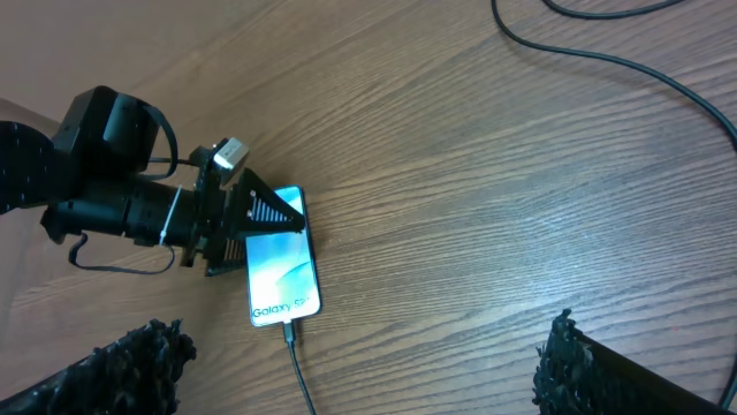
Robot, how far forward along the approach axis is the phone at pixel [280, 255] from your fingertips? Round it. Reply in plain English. The approach-axis offset between the TCP and the phone at pixel [280, 255] is 29 cm.
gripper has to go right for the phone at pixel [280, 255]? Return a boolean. False
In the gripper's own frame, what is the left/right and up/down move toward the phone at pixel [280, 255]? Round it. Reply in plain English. The alignment correction needed for the phone at pixel [280, 255] in the gripper's own frame is 10 cm to the left and 15 cm down.
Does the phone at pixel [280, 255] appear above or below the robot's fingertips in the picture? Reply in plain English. The phone at pixel [280, 255] appears above the robot's fingertips in the picture.
